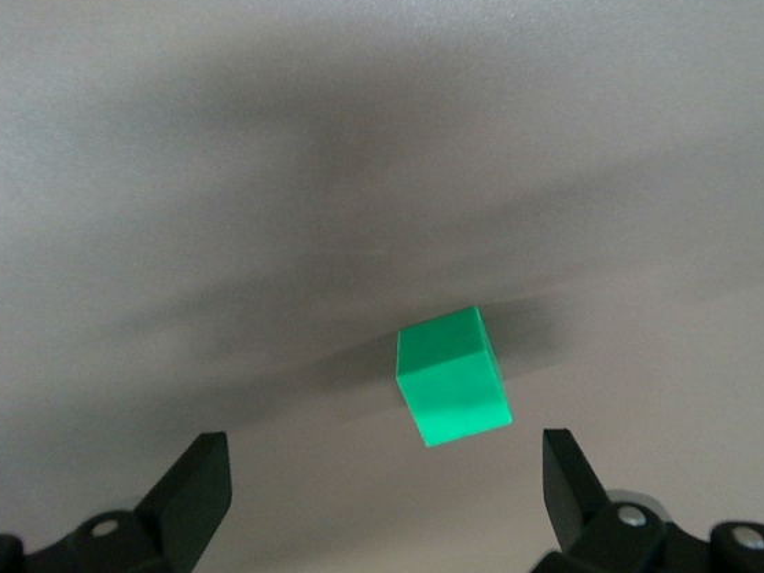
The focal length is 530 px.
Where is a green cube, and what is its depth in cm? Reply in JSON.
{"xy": [448, 374], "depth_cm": 19.8}
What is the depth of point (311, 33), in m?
0.186
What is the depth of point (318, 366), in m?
0.236
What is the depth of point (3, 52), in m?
0.187
